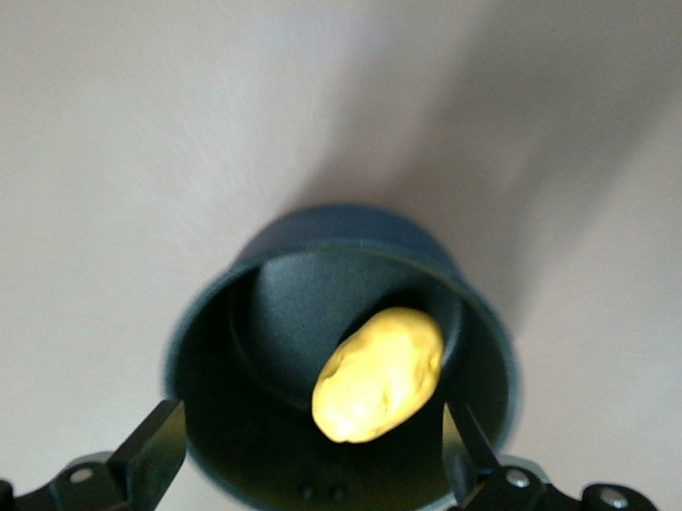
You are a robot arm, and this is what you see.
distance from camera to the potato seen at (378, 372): 23.3 cm
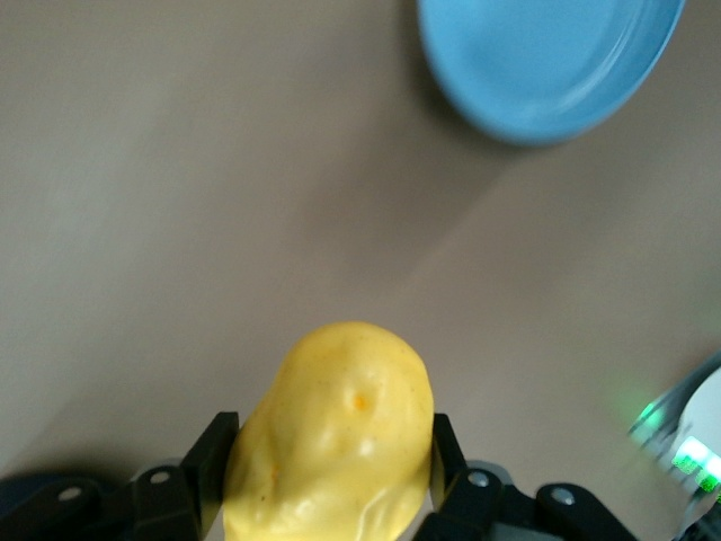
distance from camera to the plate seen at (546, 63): 33.1 cm
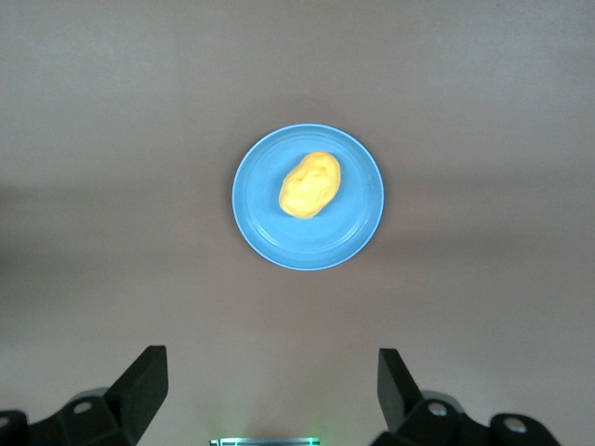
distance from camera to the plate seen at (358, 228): 50.1 cm
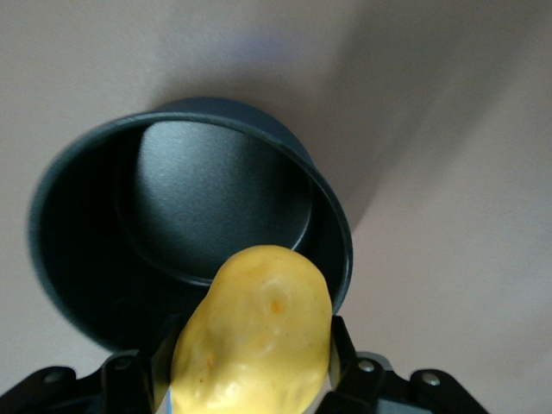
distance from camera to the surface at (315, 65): 21.8 cm
